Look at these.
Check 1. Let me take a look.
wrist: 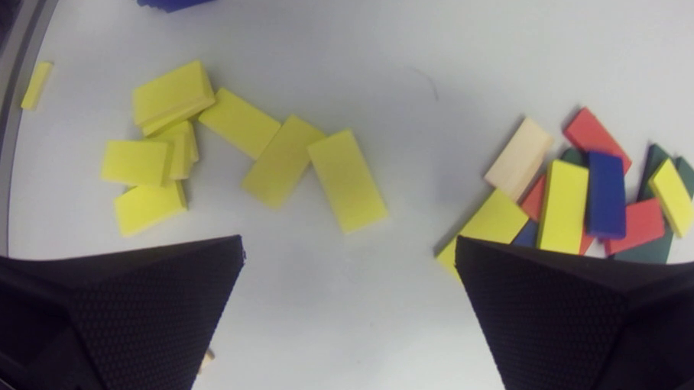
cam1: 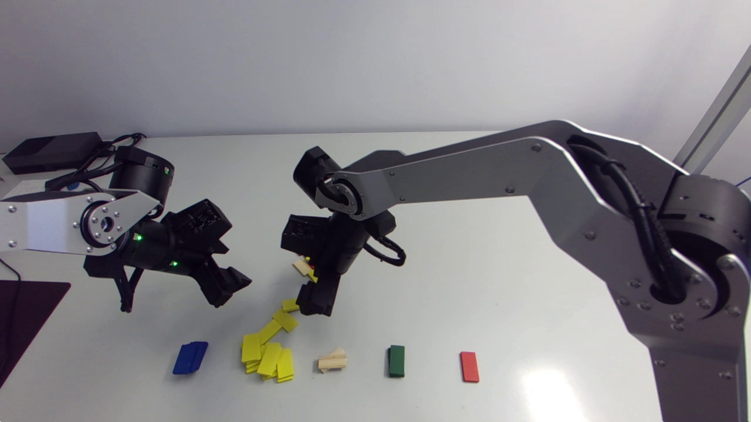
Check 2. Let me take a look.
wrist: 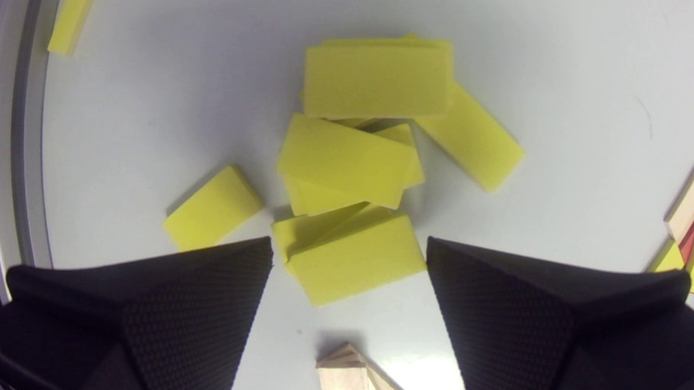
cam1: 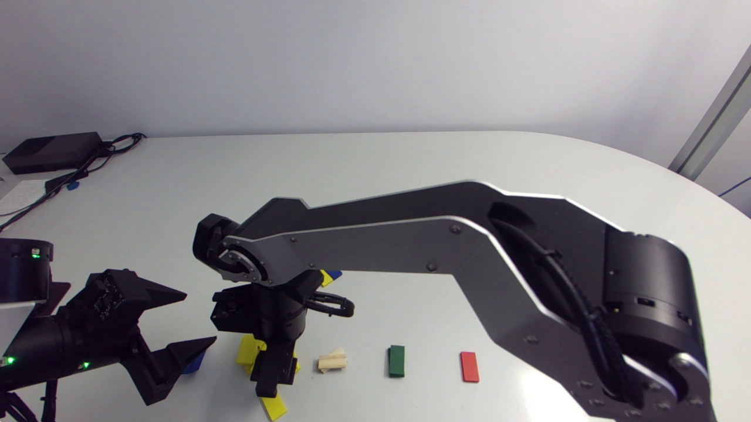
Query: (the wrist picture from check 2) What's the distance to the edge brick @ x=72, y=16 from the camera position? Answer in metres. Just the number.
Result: 0.123
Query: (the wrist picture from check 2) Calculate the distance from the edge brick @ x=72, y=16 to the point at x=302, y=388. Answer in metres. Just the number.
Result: 0.219
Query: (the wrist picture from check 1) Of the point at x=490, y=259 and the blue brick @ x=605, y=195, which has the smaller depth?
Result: point at x=490, y=259
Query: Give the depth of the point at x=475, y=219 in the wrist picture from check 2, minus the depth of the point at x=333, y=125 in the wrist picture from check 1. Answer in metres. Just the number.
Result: -0.034
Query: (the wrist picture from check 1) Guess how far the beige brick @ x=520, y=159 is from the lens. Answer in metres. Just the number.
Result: 0.147
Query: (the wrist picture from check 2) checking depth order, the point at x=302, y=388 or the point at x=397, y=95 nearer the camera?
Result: point at x=397, y=95
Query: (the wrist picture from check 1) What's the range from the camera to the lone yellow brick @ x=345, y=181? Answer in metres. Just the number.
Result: 0.150
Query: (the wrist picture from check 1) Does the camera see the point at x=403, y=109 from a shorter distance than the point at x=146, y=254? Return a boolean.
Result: false
